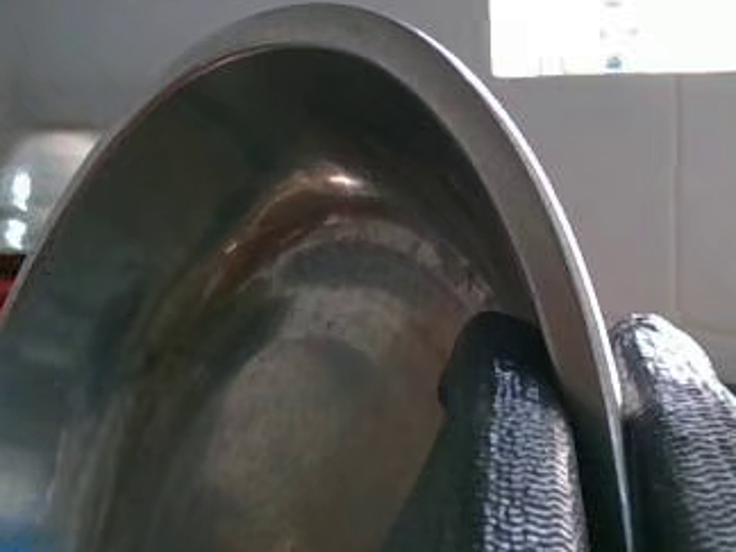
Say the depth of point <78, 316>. Approximately 20.5 centimetres.
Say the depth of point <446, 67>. Approximately 10.3 centimetres.
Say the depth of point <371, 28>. Approximately 11.8 centimetres.
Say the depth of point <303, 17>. Approximately 13.1 centimetres.
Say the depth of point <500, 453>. Approximately 6.7 centimetres.
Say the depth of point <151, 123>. Approximately 17.3 centimetres.
